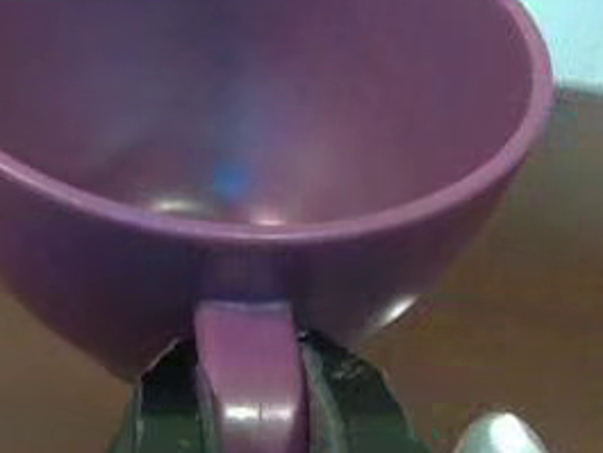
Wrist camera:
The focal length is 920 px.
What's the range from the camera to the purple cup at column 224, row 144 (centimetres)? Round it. About 19 centimetres
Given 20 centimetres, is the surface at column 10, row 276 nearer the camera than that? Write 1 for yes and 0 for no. 1
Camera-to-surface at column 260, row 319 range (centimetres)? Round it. About 10 centimetres
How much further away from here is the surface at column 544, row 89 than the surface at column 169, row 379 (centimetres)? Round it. About 4 centimetres
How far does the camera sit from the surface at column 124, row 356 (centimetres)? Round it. About 12 centimetres
